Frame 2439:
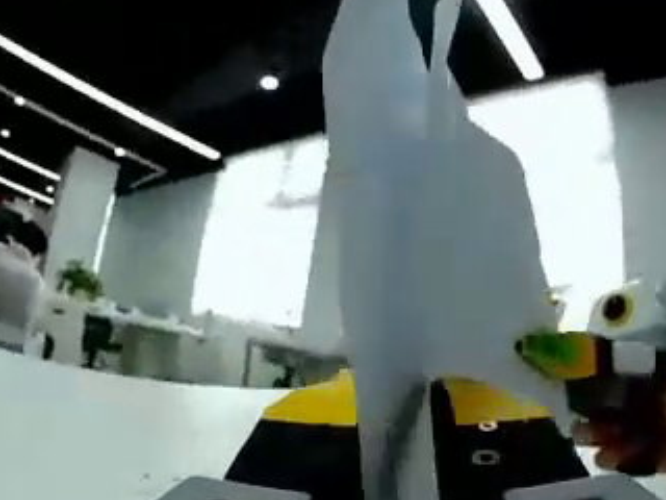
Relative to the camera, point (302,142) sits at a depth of 419 cm.
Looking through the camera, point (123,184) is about 664 cm away.
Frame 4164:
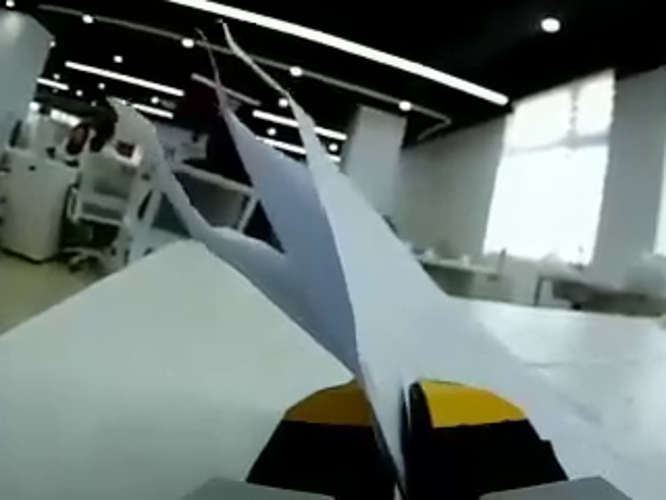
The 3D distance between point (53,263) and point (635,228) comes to 456 cm.
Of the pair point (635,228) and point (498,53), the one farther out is point (498,53).
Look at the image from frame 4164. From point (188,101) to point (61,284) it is 159 cm.
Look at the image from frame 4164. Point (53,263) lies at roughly 311 cm from the camera.
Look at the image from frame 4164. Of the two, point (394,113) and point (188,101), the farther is point (394,113).
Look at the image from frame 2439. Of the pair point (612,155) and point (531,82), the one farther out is point (531,82).
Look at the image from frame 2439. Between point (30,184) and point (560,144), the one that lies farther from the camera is point (30,184).
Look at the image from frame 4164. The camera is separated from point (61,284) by 270 cm.
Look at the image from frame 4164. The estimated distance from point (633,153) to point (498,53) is 183 cm.
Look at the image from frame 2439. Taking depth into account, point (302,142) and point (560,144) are 248 cm apart.
